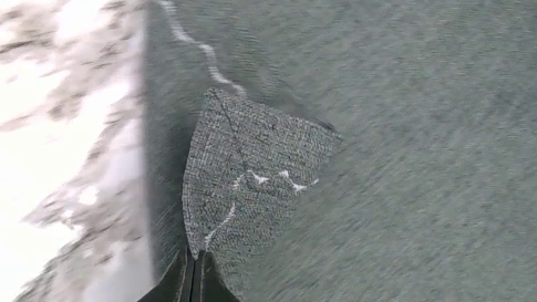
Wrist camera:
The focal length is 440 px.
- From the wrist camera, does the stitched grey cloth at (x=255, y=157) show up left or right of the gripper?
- Right.
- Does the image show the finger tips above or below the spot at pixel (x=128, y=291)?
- Above.
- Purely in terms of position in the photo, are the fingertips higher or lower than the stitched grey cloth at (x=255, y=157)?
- Lower.
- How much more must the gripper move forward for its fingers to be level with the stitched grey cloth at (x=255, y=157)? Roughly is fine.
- 5 centimetres.
